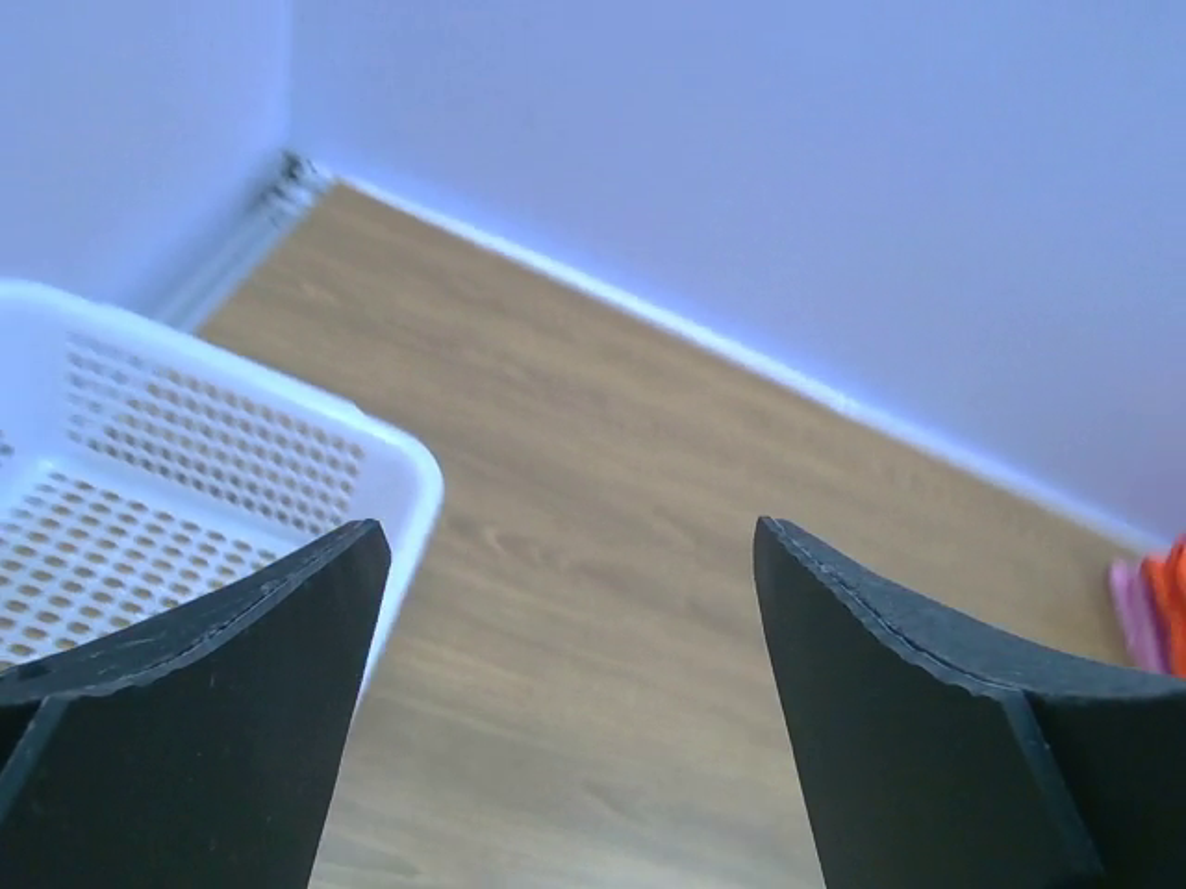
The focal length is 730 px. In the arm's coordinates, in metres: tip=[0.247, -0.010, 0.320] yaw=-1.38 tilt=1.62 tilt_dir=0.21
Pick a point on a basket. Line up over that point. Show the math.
Basket: at (171, 463)
Where the gripper would land: (350, 866)
Offset right in the picture ≈ -0.151 m
Offset up in the picture ≈ 0.193 m
Picture right, in the arm's axes = (cos(yaw), sin(yaw)) = (cos(-1.38), sin(-1.38)) = (0.190, -0.982)
Picture up, in the arm's axes = (-sin(yaw), cos(yaw)) = (0.982, 0.190)
Move = offset right · picture right + offset up · picture up = -0.151 · (0.190, -0.982) + 0.193 · (0.982, 0.190) = (0.161, 0.185) m
New position = tip + move = (0.247, -0.010) + (0.161, 0.185) = (0.408, 0.175) m
Distance to move = √(0.161² + 0.185²) = 0.245 m
Already lined up (within 0.02 m)? 0.245 ≥ 0.02, so no
